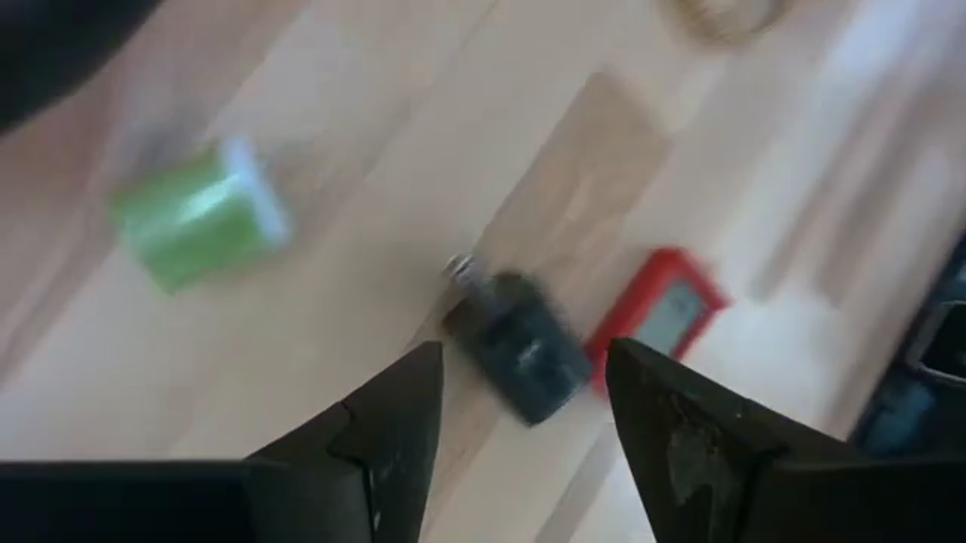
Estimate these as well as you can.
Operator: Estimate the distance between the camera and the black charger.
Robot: 5.8 inches.
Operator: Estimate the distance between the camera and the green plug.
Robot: 4.6 inches.
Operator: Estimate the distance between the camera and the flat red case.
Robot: 7.5 inches.
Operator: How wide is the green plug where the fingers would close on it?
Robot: 1.4 inches.
